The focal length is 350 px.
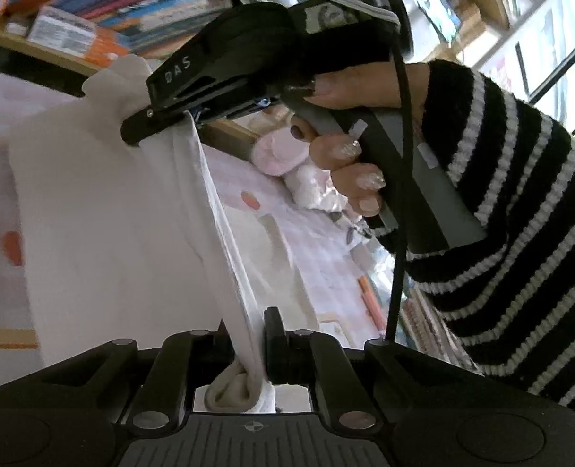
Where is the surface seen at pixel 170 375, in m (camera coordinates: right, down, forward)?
(-0.026, 0.033, 0.073)

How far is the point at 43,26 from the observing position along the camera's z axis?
296 mm

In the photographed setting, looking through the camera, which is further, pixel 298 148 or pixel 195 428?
pixel 298 148

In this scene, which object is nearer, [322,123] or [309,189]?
[322,123]

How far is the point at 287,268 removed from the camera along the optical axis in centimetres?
45.2

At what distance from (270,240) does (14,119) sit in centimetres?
35.2

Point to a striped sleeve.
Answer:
(538,208)

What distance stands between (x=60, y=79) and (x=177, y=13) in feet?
0.64

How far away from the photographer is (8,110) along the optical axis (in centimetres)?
27.3

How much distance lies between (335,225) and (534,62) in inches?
34.10

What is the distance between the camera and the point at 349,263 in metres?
0.66

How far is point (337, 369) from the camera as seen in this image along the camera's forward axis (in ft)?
0.27

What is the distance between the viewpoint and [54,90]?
350mm

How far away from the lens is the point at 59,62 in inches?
13.32

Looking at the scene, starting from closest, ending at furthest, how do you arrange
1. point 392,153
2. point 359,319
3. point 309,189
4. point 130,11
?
1. point 392,153
2. point 130,11
3. point 359,319
4. point 309,189

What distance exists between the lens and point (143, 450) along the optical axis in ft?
0.16

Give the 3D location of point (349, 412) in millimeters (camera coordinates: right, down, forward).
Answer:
(13, 35, 62)

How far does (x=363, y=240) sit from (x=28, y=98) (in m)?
0.62

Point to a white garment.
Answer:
[103, 227]
